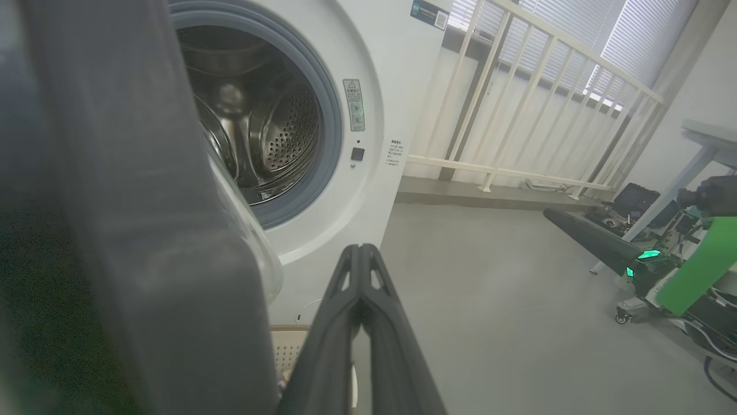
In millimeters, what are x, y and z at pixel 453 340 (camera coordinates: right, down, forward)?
(227, 361, 747)

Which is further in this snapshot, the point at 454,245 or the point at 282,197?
the point at 454,245

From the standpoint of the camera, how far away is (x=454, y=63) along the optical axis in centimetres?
128.6

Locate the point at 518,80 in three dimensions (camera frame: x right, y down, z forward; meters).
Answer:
(0.753, -0.611, 1.395)

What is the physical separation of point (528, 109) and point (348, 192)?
4.561 ft

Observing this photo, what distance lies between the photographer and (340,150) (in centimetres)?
47.7

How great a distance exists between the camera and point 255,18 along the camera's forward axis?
342 mm

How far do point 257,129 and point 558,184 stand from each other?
2032 millimetres

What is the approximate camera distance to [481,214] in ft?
5.043

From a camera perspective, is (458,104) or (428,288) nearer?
(428,288)

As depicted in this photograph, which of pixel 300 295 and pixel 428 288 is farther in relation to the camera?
pixel 428 288

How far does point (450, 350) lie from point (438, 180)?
1086mm

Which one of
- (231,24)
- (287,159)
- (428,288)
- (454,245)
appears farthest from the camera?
(454,245)

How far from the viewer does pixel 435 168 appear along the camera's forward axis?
5.316 feet

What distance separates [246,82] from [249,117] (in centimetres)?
4.8

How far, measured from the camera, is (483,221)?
1.474m

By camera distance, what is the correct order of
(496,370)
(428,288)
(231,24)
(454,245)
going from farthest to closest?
(454,245)
(428,288)
(496,370)
(231,24)

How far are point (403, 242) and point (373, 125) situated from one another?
74.0 cm

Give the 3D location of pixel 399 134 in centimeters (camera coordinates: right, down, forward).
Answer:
(5.5, -11.6, 48.2)

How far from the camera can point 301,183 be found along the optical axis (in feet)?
1.574

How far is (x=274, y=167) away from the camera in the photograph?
0.461 m

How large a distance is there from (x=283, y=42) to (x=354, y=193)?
0.263m

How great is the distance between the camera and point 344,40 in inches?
15.40
